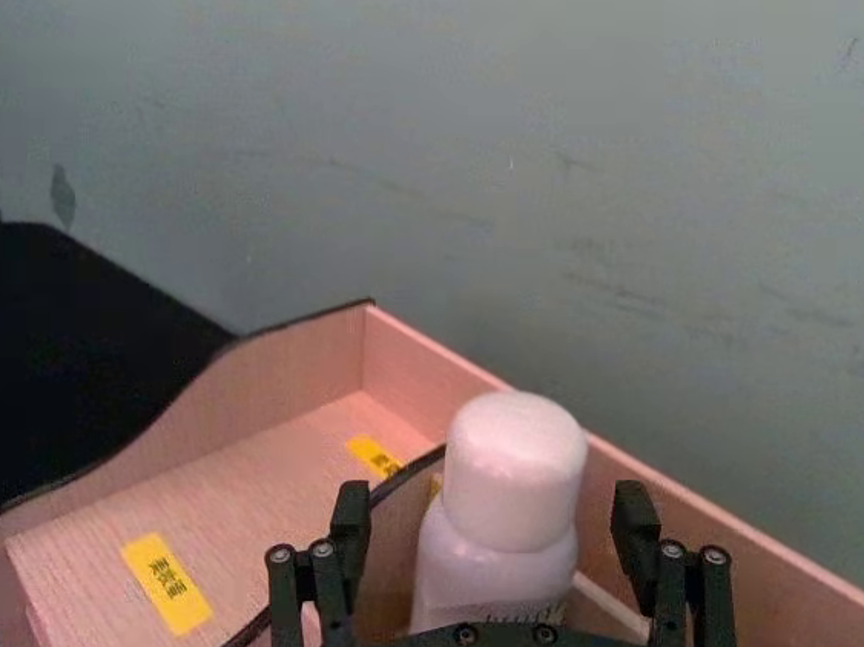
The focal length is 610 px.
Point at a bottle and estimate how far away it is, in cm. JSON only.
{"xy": [496, 546], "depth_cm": 14.8}
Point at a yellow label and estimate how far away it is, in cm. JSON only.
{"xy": [172, 592], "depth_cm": 21.7}
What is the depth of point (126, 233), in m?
0.62
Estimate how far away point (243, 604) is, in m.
0.22
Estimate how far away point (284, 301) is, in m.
0.50
